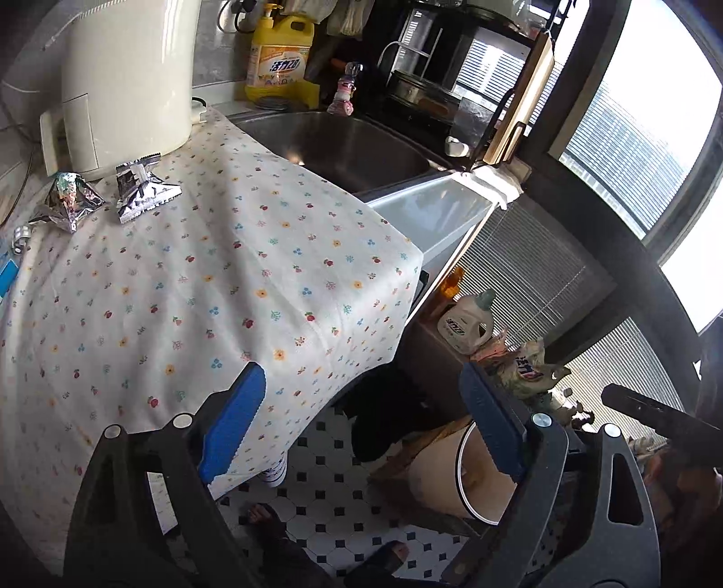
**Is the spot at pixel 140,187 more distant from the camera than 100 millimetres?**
Yes

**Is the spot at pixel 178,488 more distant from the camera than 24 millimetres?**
Yes

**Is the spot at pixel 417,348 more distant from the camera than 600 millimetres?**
Yes

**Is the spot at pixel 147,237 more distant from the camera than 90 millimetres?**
Yes

